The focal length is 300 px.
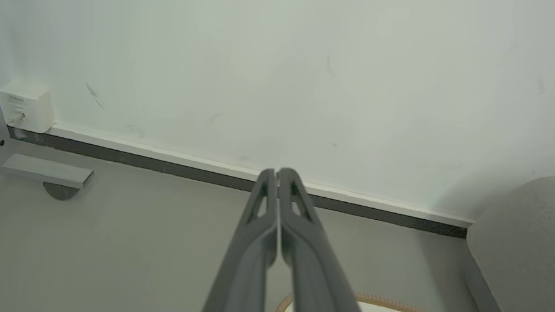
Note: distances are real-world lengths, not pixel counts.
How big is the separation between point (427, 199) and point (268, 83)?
512mm

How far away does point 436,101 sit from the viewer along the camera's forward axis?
2.010ft

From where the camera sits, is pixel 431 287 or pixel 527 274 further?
pixel 431 287

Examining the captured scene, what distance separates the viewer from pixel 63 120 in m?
0.68

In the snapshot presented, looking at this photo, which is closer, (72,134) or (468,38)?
(468,38)

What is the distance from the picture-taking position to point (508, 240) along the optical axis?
1.862 feet

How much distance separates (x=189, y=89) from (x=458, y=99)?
554mm

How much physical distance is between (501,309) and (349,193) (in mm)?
374

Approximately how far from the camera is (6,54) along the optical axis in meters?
0.59

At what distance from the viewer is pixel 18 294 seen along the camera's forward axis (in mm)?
458

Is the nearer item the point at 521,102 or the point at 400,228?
the point at 521,102

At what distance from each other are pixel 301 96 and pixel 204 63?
206 mm

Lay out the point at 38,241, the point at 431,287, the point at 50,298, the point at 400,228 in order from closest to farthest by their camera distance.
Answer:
the point at 50,298 → the point at 38,241 → the point at 431,287 → the point at 400,228

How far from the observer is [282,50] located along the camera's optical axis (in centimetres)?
56.8

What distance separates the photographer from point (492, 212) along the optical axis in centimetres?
62.7

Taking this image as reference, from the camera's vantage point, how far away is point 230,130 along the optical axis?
67.7 cm

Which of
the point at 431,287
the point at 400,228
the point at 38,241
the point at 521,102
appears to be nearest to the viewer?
the point at 38,241

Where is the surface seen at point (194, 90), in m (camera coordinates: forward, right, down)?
(0.622, -0.174, -0.139)

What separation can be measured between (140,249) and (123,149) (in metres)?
0.26

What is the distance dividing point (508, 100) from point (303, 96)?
41.7 centimetres

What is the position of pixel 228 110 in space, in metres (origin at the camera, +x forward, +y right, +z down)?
(0.648, -0.106, -0.099)

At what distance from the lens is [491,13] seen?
0.51 m

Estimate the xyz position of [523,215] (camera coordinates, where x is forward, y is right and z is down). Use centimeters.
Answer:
(55.6, 46.3, 11.3)
